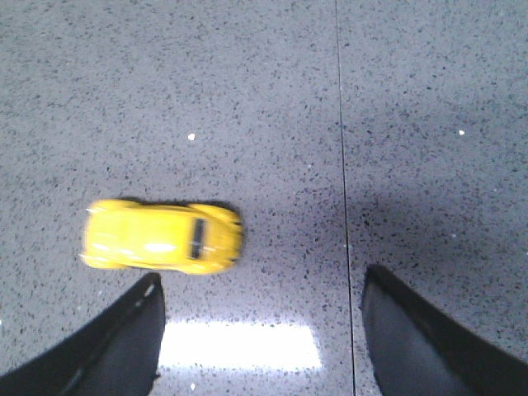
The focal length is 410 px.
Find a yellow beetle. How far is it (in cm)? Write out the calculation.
Position in the image: (195, 238)
Opposite edges: (85, 233), (241, 241)
Apparent span = √((241 - 85)² + (241 - 233)²) = 156 px
Real span ≈ 10.5 cm
Depth = focal length · real span / apparent span = 410 · 10.5 / 156 = 27.6 cm
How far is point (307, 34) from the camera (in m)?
0.301
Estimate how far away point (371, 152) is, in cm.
28.1
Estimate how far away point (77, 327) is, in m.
0.291
